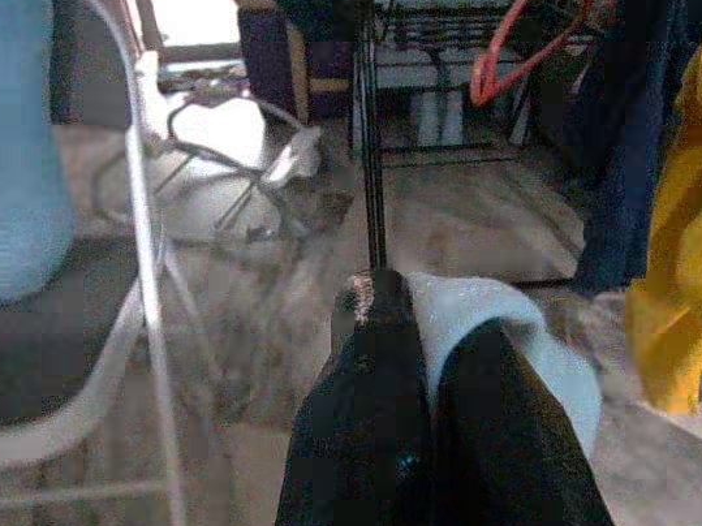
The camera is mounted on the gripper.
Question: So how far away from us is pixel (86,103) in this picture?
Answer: 58.7cm

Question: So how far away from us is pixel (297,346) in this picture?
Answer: 99.6cm

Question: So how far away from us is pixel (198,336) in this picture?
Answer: 82.9cm

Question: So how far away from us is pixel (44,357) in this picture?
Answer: 52.0cm

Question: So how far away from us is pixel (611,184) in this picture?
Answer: 52.0cm

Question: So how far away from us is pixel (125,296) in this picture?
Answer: 59.7cm

